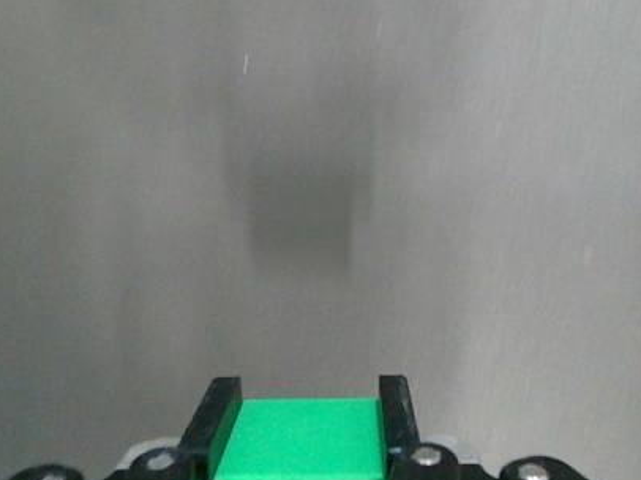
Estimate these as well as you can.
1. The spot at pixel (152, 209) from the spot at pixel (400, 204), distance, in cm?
Best guess: 9.0 centimetres.
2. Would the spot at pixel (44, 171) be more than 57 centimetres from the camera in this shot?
No.
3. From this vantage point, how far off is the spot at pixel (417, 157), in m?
Estimated at 0.208 metres.
